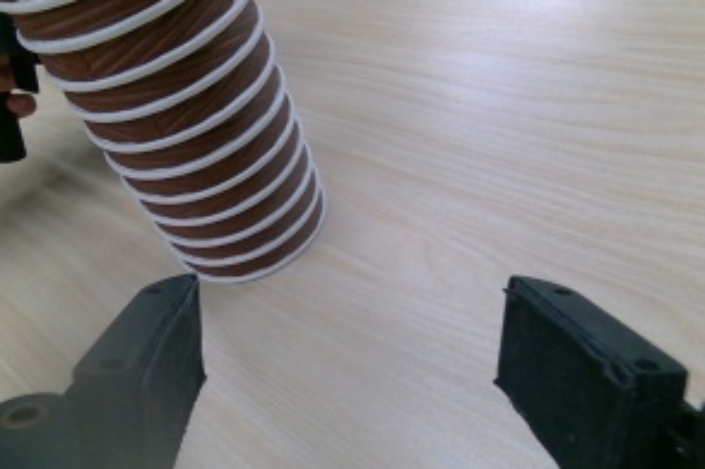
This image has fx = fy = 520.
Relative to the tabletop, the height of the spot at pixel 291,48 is 0 millimeters.
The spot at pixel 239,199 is 49 millimeters above the tabletop.
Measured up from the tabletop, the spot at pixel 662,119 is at 0 millimeters.
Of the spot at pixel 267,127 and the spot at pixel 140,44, the spot at pixel 140,44 is higher.
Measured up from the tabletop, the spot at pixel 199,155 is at 77 millimeters.
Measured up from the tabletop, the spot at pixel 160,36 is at 123 millimeters.
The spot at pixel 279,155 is 54 millimeters above the tabletop.
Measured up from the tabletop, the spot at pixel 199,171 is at 69 millimeters.
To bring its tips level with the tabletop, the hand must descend 98 millimeters.
